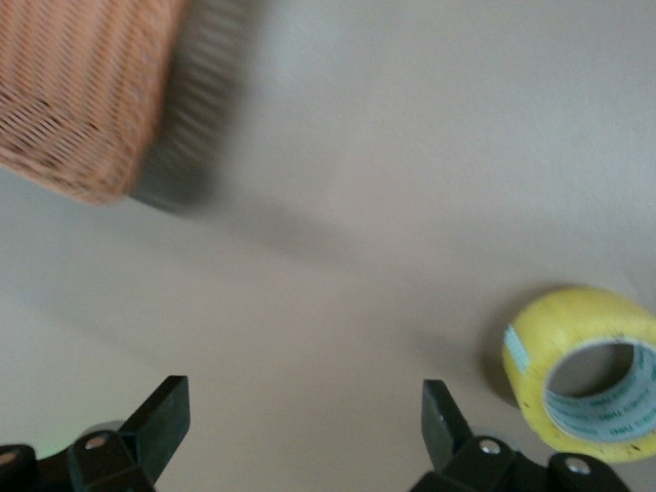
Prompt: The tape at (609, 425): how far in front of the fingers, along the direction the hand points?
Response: 4.2 in

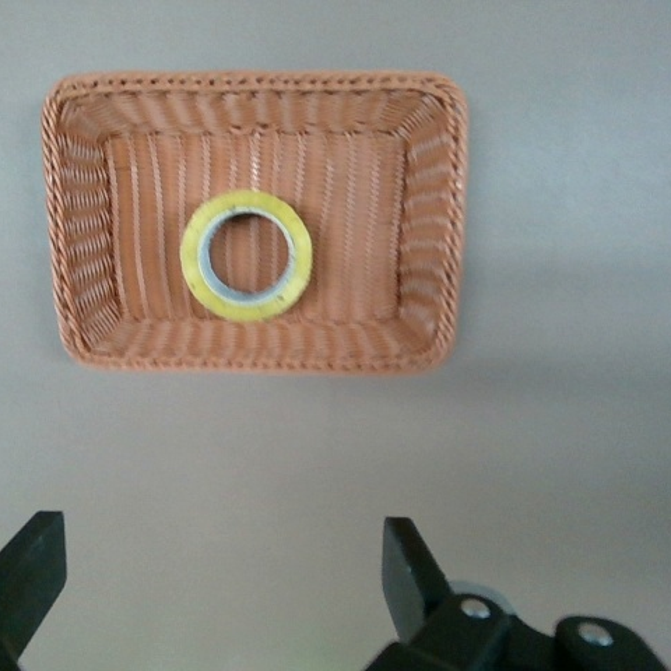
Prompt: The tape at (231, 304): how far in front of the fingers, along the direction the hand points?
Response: 12.5 in

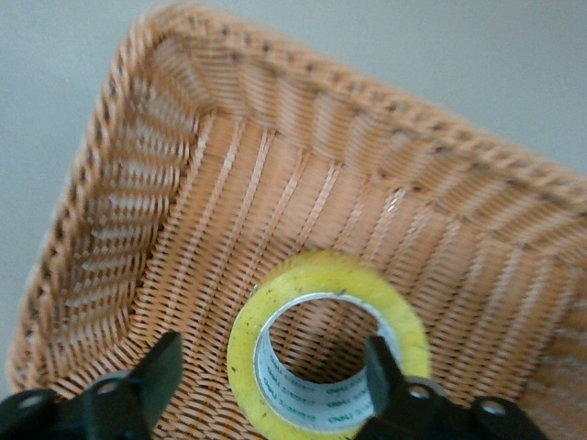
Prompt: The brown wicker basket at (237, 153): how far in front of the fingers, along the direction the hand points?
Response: 3.3 in

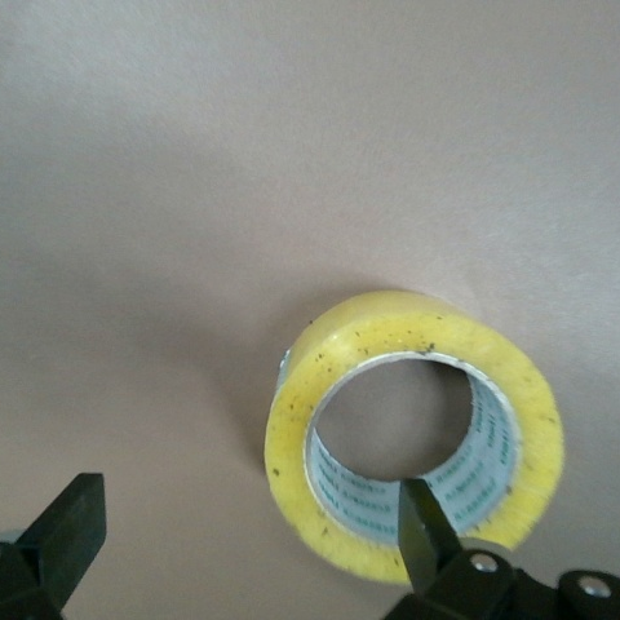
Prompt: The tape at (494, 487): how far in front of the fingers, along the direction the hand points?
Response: 0.9 in

